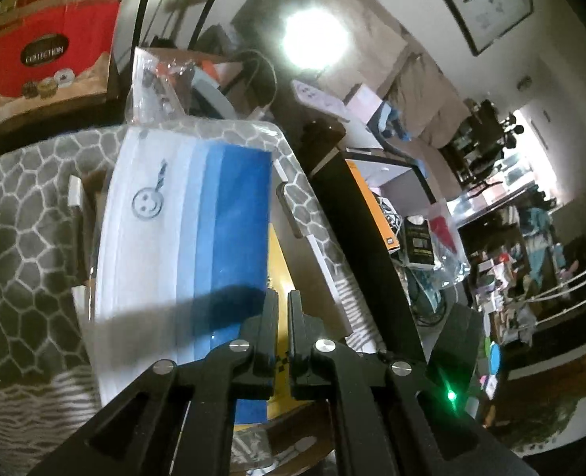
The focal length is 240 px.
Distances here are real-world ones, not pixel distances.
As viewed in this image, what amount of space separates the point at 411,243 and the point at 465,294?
0.202m

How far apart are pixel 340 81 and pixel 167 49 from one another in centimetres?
61.3

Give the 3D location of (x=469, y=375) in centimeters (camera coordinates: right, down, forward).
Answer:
(8.8, 6.8, 8.3)

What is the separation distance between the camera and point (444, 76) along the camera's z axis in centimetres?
117.0

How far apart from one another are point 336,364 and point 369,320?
0.812ft

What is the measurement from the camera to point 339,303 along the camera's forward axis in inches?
7.65

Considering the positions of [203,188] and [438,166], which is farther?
[438,166]

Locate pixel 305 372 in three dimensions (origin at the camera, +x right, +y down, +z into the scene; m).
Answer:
(0.004, 0.044, 0.071)

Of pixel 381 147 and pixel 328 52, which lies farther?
pixel 381 147

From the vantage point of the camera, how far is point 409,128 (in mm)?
1263

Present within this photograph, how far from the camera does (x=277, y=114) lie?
0.520m

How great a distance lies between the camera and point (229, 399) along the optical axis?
0.053 meters

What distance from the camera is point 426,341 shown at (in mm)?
370

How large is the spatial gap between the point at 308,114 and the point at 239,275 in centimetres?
43.8

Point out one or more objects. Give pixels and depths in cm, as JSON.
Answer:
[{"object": "blue-and-white pack", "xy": [190, 234], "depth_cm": 13.3}]

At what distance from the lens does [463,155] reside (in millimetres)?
1820

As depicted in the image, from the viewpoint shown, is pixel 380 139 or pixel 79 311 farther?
pixel 380 139

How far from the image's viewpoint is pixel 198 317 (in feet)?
0.396
